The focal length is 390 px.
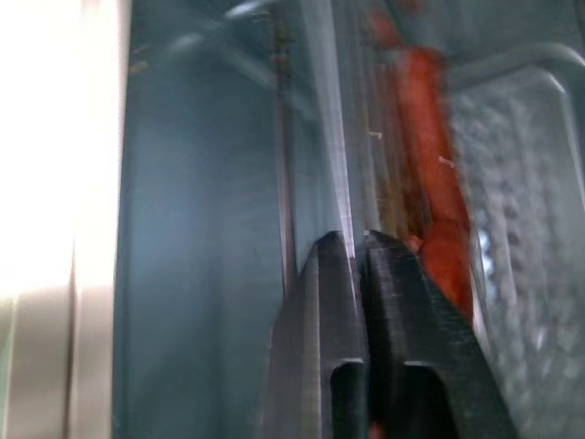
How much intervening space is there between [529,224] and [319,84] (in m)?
0.160

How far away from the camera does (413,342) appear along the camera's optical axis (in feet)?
0.193

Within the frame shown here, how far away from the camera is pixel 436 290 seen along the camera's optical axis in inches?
2.68

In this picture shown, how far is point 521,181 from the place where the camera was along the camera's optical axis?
21.8cm

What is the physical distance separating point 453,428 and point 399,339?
1.4 cm

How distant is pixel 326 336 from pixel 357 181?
4.6cm

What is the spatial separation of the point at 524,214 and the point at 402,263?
0.586ft

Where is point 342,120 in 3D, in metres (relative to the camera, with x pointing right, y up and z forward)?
(0.013, 0.026, 0.102)

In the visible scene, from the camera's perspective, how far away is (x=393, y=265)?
0.073 metres

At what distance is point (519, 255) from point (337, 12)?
0.170 metres

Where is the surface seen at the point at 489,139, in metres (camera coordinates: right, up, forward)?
(0.115, 0.047, 0.225)

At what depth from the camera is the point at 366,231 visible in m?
0.089

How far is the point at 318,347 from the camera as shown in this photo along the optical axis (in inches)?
2.38

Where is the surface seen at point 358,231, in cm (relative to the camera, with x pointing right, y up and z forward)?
(1.5, -0.3, 8.9)

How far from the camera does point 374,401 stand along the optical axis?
0.063m

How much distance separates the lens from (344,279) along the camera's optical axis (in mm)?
73

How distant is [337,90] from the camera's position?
105mm
